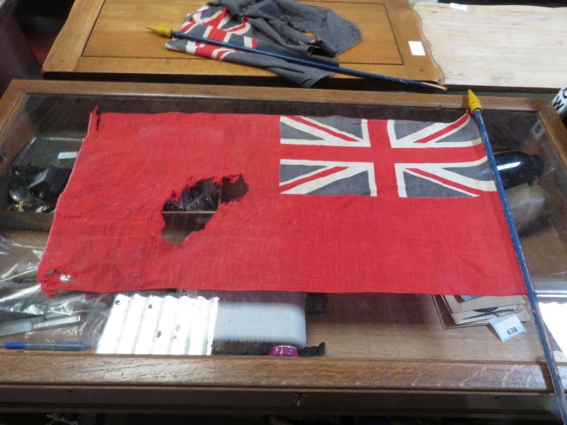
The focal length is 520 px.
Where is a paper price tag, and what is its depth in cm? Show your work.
Pixel: (507, 327)
Edges: (490, 323), (525, 329)
Apparent span = sqrt((525 - 490)^2 + (329 - 323)^2) = 36 px
Physical span: about 6.2 cm
Distance = focal length * physical span / apparent span = 520 * 6.2 / 36 = 89.6 cm
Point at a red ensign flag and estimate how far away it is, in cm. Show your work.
Pixel: (285, 208)
Edges: (58, 204), (500, 211)
Apparent span = sqrt((500 - 58)^2 + (211 - 204)^2) = 442 px
Physical span: about 83.7 cm
Distance = focal length * physical span / apparent span = 520 * 83.7 / 442 = 98.5 cm
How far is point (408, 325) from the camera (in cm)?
93.8
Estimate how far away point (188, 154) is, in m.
1.07
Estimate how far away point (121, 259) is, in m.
0.92
